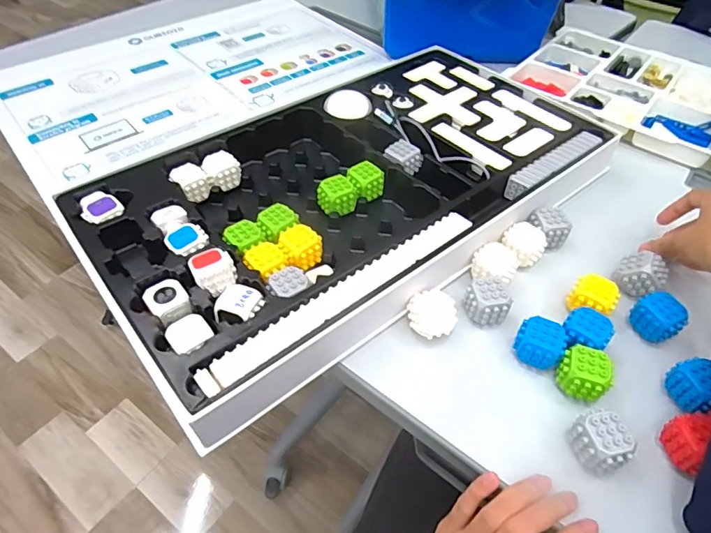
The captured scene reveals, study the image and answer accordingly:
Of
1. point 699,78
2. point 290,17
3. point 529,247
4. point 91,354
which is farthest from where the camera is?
point 91,354

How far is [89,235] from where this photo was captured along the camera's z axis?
42.7 cm

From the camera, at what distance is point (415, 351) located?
42.1 centimetres

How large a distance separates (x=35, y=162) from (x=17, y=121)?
0.329 feet

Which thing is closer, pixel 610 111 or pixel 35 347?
pixel 610 111

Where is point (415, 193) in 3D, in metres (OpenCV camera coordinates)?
(0.065, -0.079, 0.512)

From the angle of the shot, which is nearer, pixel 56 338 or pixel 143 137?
pixel 143 137

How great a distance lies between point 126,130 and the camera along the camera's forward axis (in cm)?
61.6

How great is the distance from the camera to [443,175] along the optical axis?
1.669 feet

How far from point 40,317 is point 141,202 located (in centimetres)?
91.2

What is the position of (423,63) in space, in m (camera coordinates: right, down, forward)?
(0.095, -0.284, 0.665)

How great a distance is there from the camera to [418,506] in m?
0.460

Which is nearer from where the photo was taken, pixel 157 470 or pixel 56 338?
pixel 157 470

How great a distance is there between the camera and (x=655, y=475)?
351mm

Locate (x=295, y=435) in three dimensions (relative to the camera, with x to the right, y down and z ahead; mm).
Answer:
(-112, 313, 879)

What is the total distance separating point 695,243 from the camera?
1.314ft

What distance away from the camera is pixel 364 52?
780 millimetres

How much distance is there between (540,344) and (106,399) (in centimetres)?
97.1

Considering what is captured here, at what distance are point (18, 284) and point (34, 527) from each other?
2.055 ft

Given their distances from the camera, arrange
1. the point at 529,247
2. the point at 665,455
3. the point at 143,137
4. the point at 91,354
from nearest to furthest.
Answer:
1. the point at 665,455
2. the point at 529,247
3. the point at 143,137
4. the point at 91,354

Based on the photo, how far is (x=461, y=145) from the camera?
1.770ft

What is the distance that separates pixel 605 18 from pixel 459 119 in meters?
0.578

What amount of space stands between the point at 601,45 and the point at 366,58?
393mm
